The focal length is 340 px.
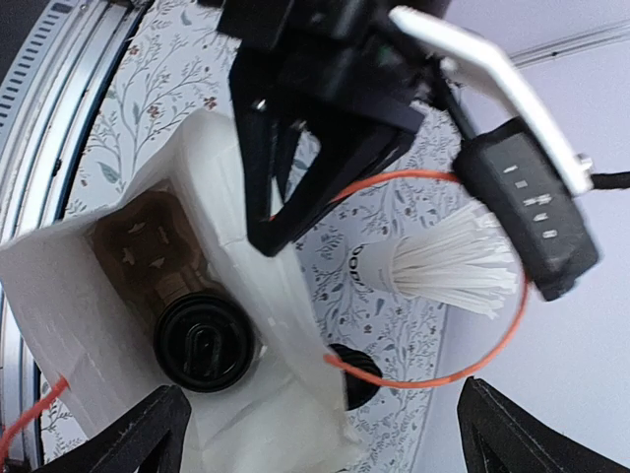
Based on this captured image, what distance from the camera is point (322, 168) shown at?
0.112m

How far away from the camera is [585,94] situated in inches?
20.29

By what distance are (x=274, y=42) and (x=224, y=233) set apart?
10.0 centimetres

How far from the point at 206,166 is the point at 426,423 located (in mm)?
736

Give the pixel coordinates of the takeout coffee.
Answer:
[205,341]

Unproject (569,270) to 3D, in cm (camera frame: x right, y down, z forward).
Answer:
(6.9, 1.0, 7.3)

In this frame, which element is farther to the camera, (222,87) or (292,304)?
(222,87)

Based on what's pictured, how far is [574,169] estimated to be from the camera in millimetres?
69

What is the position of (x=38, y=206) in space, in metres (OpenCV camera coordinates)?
(-0.306, -0.031, 0.281)

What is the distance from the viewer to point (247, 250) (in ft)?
0.527

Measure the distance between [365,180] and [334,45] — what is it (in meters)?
0.065

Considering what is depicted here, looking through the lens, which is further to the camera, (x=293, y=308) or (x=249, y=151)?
(x=293, y=308)

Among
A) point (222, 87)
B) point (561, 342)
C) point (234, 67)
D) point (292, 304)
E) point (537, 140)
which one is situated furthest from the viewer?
point (561, 342)

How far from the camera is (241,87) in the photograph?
116mm

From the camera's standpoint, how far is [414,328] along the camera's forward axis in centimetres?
61.6

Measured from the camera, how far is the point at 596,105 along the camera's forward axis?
1.621ft

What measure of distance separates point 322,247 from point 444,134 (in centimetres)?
43.1

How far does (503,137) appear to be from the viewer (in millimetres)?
77
